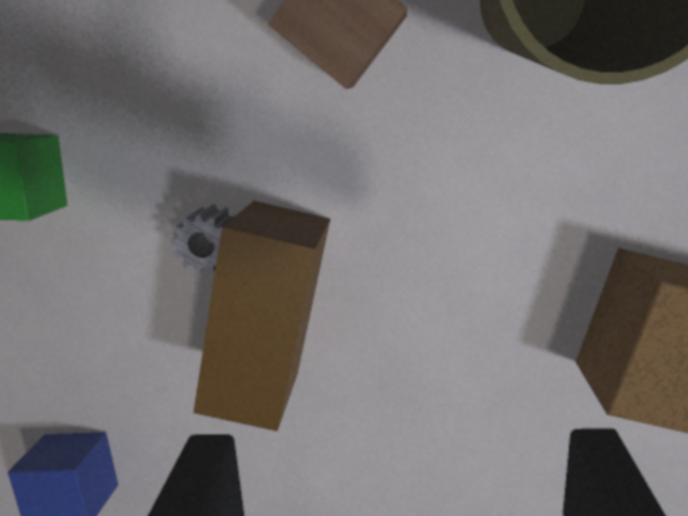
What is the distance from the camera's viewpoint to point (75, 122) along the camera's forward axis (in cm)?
28.9

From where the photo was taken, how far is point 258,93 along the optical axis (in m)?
0.28

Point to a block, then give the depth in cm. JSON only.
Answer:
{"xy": [260, 313], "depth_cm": 24.9}

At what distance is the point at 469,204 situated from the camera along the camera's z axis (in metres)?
0.28

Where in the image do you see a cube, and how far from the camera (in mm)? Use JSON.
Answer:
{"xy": [339, 15], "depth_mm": 230}

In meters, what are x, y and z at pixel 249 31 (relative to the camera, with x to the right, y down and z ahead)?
(-0.040, -0.097, 0.270)

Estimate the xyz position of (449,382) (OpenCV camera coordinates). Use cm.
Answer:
(5.4, 6.4, 30.9)

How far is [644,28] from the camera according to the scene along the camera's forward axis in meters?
0.19

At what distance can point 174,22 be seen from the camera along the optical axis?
0.27 meters

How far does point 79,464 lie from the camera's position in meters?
0.31

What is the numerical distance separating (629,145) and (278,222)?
160 mm

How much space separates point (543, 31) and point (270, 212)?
14.0cm

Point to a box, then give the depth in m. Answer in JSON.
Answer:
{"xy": [683, 347], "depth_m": 0.238}

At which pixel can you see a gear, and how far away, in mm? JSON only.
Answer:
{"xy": [198, 242], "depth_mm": 288}

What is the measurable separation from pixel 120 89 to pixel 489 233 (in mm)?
179

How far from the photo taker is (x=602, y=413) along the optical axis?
30.6cm

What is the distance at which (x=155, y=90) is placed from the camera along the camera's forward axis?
0.922 feet

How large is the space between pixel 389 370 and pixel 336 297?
47mm
